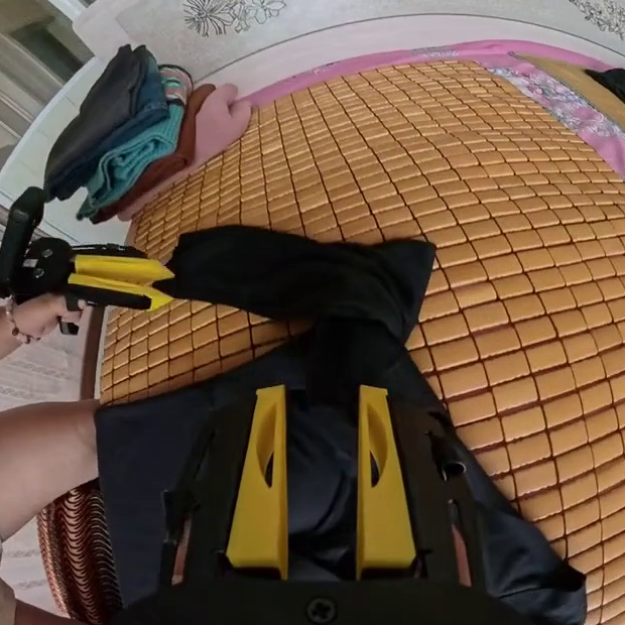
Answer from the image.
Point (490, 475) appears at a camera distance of nineteen centimetres.
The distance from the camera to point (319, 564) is eighteen centimetres.
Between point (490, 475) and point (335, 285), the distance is twenty-four centimetres.
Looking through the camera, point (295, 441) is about twenty-four centimetres away.
